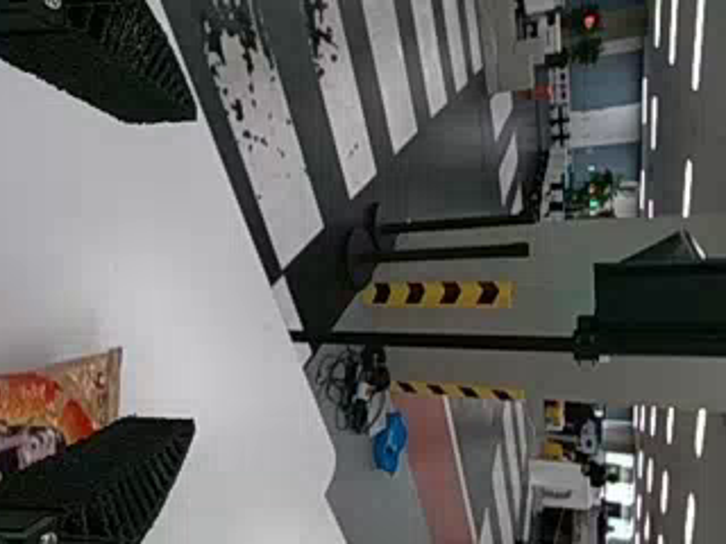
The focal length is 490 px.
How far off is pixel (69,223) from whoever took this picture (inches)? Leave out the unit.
17.0
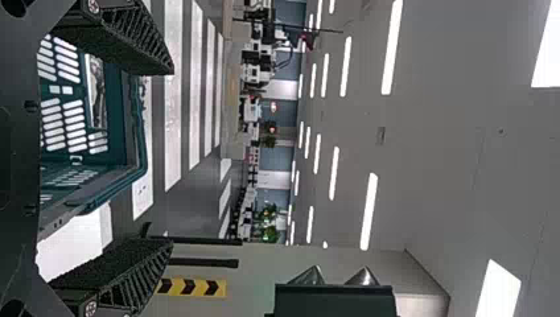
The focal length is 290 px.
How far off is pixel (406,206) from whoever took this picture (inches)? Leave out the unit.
129.0
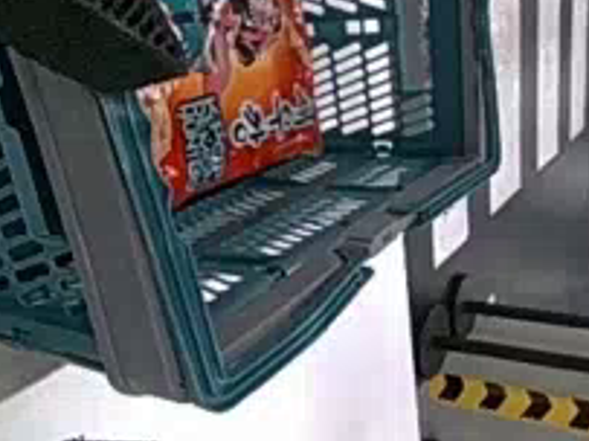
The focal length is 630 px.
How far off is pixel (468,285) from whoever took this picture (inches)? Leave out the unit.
109.4
